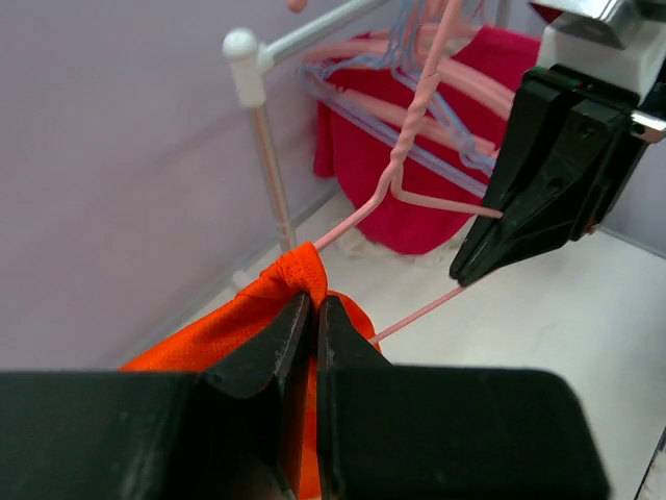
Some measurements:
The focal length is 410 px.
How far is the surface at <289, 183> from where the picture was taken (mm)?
846
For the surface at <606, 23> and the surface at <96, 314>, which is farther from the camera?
surface at <96, 314>
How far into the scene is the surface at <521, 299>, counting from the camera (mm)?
719
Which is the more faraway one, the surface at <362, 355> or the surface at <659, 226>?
surface at <659, 226>
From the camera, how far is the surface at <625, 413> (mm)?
584
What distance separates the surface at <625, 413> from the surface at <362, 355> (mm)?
684
